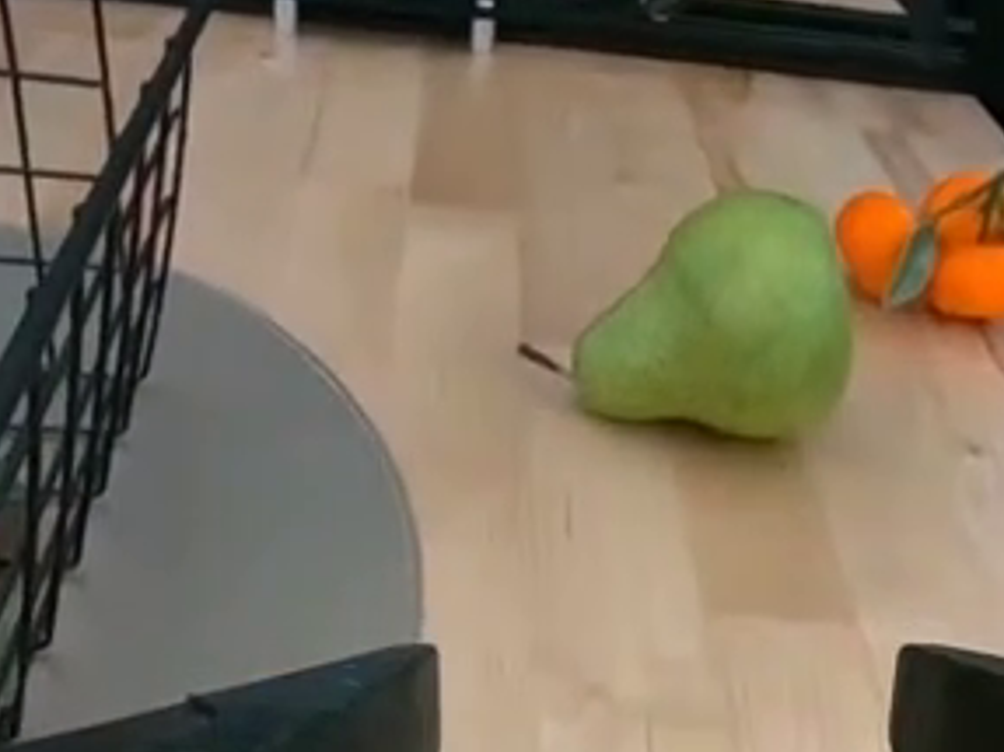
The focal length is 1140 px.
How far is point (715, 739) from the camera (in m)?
0.29
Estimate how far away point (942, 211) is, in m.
0.46
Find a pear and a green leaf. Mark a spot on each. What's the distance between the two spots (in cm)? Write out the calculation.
Pear: at (715, 348), depth: about 35.5 cm
Green leaf: at (911, 285), depth: about 45.4 cm
Difference in the image plane: about 10.0 cm
Depth difference = 45.4 - 35.5 = 9.9 cm
Total distance = sqrt(difference in the image plane^2 + depth difference^2) = sqrt(10.0^2 + 9.9^2) = 14.1 cm
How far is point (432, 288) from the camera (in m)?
0.45
